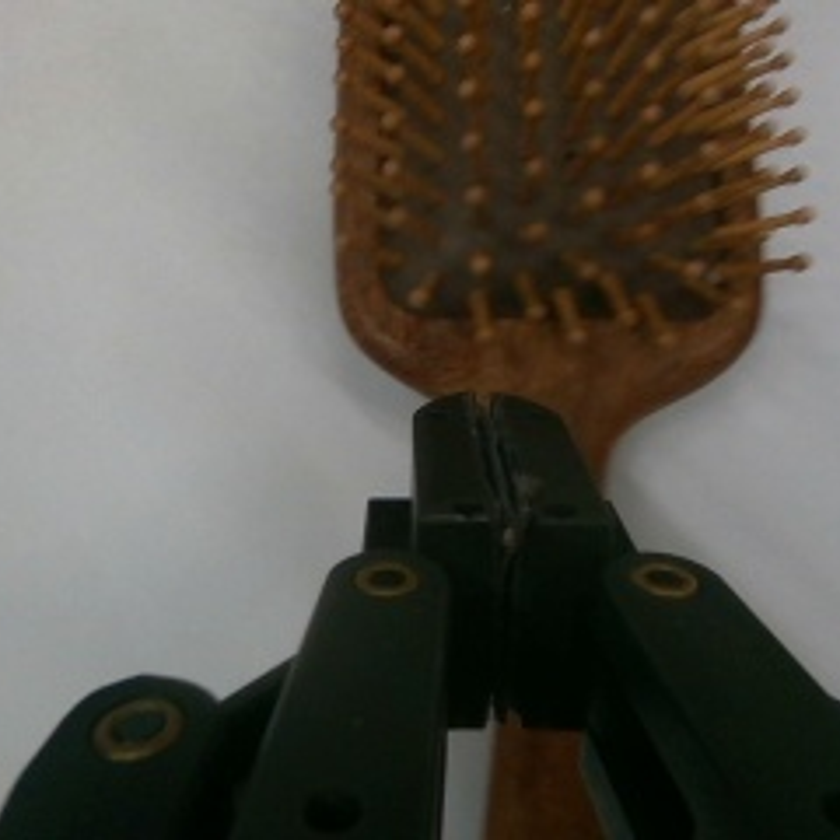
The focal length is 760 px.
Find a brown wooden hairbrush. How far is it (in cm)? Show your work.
Pixel: (551, 131)
Edge pixels: (337, 236), (768, 236)
Span in the image = 768 − 337 = 431 px
Actual span ≈ 7.1 cm
Distance = focal length × actual span ÷ span in the image = 760 × 7.1 ÷ 431 = 12.5 cm
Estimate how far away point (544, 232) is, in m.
0.12
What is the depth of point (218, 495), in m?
0.14
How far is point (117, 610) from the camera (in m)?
0.14
